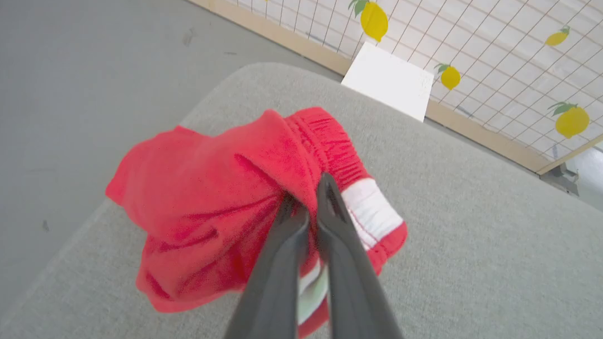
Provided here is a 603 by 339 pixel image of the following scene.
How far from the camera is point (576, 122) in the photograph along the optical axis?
2.229 feet

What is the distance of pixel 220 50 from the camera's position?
32.52 inches

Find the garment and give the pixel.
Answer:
[208, 212]

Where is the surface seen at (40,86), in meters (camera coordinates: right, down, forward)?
(-0.651, -0.207, 0.650)

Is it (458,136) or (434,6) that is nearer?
(434,6)

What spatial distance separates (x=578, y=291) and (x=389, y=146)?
0.738 feet

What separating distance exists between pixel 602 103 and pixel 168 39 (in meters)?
1.17

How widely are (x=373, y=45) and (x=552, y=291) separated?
0.69 meters

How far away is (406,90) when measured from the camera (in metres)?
0.69

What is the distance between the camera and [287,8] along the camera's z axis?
30.53 inches

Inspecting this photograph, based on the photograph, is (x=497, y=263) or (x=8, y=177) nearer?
(x=497, y=263)

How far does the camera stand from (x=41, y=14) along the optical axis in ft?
2.50

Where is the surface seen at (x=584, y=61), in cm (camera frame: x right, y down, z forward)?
(63.5, -24.2, 57.5)

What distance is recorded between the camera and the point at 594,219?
31.4 centimetres

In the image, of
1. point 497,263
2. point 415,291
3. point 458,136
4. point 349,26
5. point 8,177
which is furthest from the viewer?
point 458,136

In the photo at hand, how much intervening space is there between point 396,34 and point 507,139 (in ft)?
1.51

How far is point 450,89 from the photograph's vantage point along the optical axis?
29.87 inches

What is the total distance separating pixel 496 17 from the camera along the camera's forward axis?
58.6 cm
